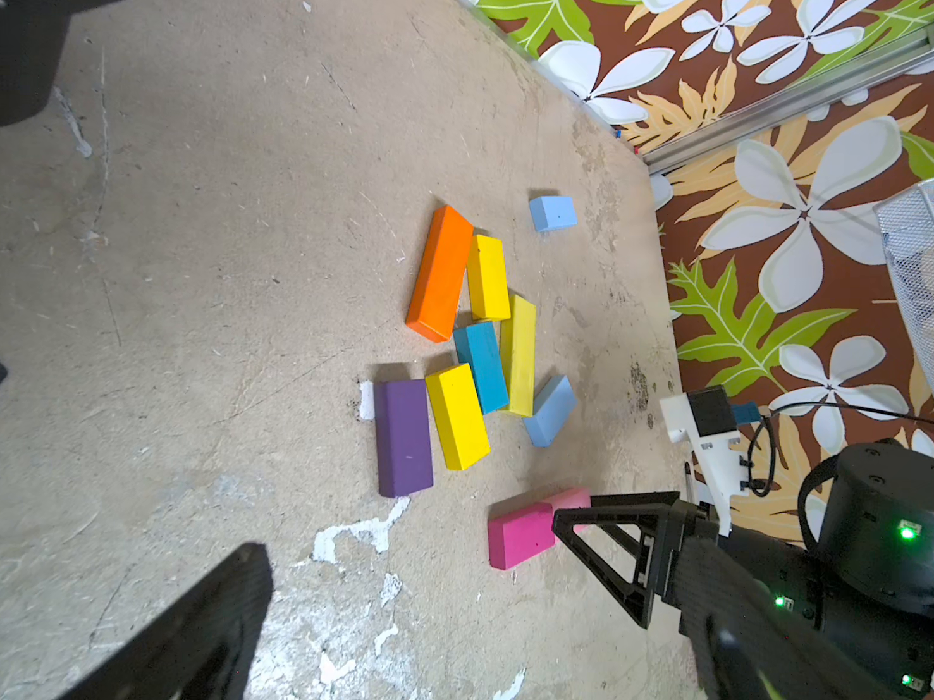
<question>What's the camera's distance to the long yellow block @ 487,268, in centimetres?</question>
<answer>32.5 centimetres.</answer>
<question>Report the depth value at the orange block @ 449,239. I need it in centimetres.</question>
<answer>30.0 centimetres.</answer>
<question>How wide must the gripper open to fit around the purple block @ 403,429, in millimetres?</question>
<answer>31 millimetres.</answer>
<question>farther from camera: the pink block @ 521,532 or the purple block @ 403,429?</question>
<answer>The pink block.</answer>
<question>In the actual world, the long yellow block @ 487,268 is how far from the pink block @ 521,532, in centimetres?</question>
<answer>18.2 centimetres.</answer>
